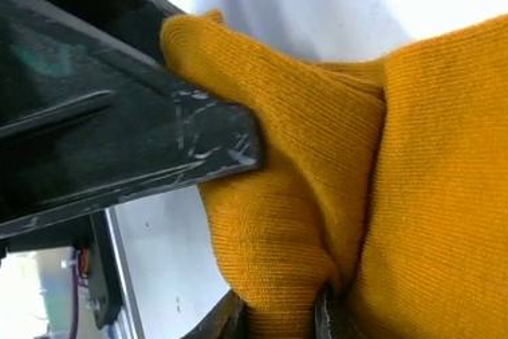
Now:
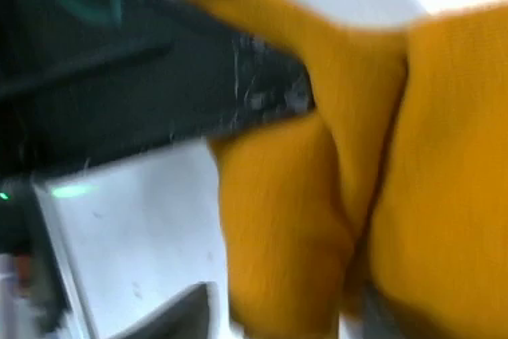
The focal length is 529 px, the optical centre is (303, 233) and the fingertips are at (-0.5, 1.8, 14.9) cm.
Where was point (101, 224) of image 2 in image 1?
[150, 233]
